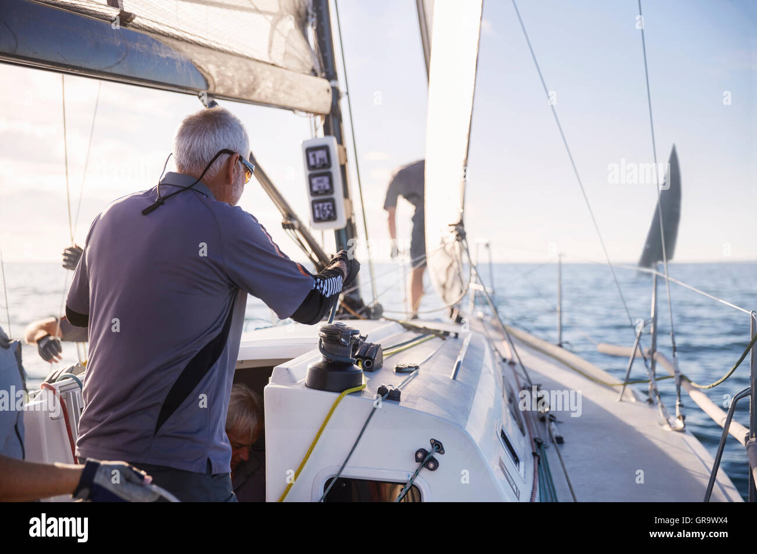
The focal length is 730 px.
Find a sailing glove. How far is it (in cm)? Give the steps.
Pixel: (114, 483)
Endpoints: (80, 480), (159, 495)
Size in pixels = √((159 - 80)² + (495 - 480)²) = 80 px
Actual size ≈ 18.6 cm
Depth = focal length · actual size / size in pixels = 730 · 18.6 / 80 = 169.7 cm
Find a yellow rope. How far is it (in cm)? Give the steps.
Pixel: (319, 435)
Endpoints: (279, 500), (363, 377)
Size in pixels = √((363 - 279)² + (500 - 377)²) = 149 px
Actual size ≈ 49.4 cm
Depth = focal length · actual size / size in pixels = 730 · 49.4 / 149 = 242.0 cm
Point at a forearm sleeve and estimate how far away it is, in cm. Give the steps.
Pixel: (319, 297)
Endpoints: (301, 323), (339, 270)
Size in pixels = √((339 - 301)² + (323 - 270)²) = 65 px
Actual size ≈ 19.6 cm
Depth = focal length · actual size / size in pixels = 730 · 19.6 / 65 = 220.1 cm
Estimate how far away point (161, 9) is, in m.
3.121
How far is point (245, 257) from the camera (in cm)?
209.4
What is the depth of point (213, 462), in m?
2.086
